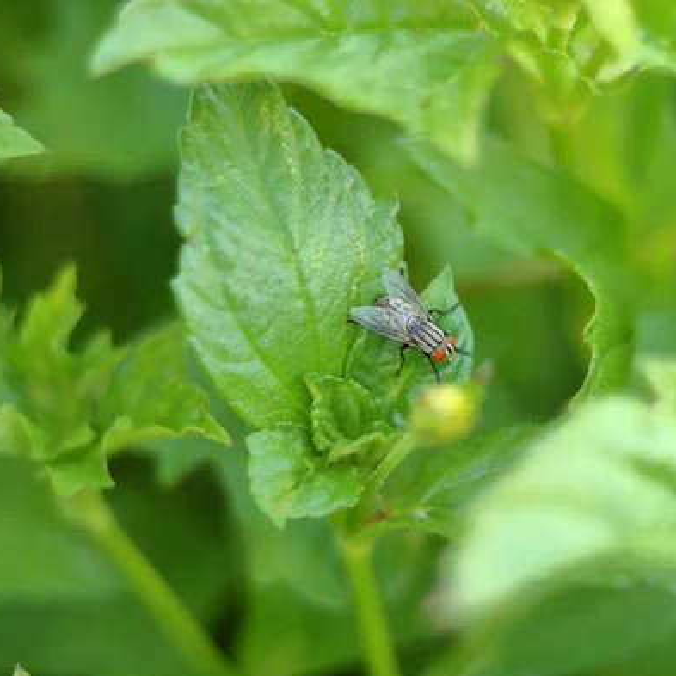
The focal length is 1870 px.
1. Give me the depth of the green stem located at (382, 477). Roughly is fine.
The green stem located at (382, 477) lies at roughly 14 cm from the camera.
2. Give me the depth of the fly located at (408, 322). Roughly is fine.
The fly located at (408, 322) lies at roughly 15 cm from the camera.
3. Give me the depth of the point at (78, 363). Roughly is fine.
The point at (78, 363) lies at roughly 16 cm from the camera.
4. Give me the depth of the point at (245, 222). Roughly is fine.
The point at (245, 222) lies at roughly 14 cm from the camera.
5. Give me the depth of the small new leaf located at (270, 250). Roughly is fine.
The small new leaf located at (270, 250) lies at roughly 14 cm from the camera.
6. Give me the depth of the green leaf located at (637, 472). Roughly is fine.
The green leaf located at (637, 472) lies at roughly 12 cm from the camera.
